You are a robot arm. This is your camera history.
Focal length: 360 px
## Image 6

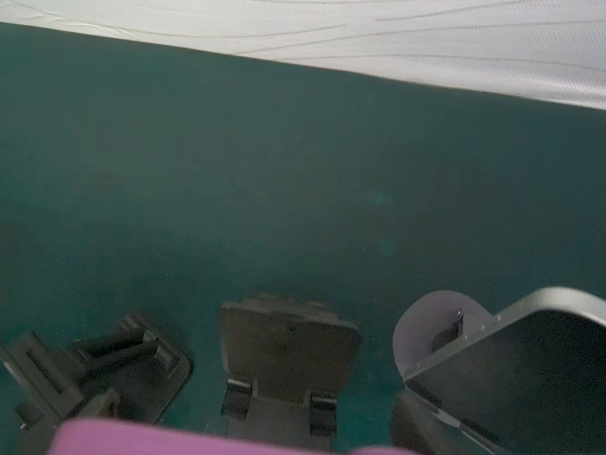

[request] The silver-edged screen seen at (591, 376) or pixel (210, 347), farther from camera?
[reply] Pixel (210, 347).
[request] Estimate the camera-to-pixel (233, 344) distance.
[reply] 18.7 centimetres.
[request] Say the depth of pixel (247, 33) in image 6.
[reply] 38.5 centimetres.
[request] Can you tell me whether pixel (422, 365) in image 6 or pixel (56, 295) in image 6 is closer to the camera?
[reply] Pixel (422, 365) in image 6.
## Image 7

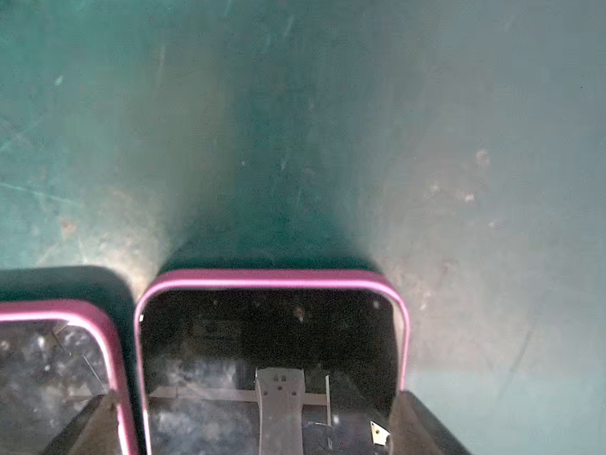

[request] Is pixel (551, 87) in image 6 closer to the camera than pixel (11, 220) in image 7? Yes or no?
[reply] No.
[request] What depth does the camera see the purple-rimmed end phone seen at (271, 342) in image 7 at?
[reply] 9.8 centimetres.
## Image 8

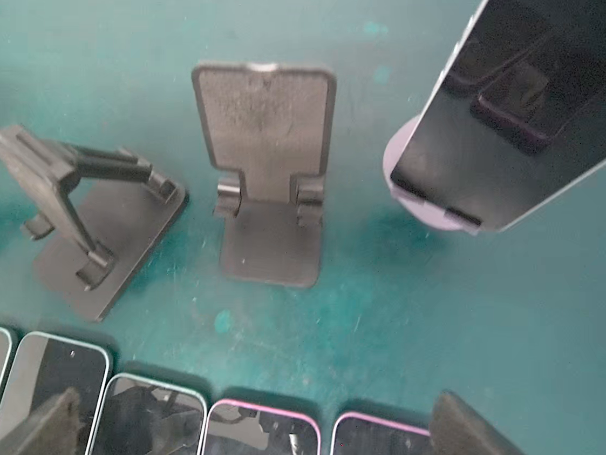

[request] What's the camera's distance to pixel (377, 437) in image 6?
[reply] 26.4 centimetres.
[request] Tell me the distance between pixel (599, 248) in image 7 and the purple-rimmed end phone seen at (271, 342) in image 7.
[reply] 9.1 centimetres.
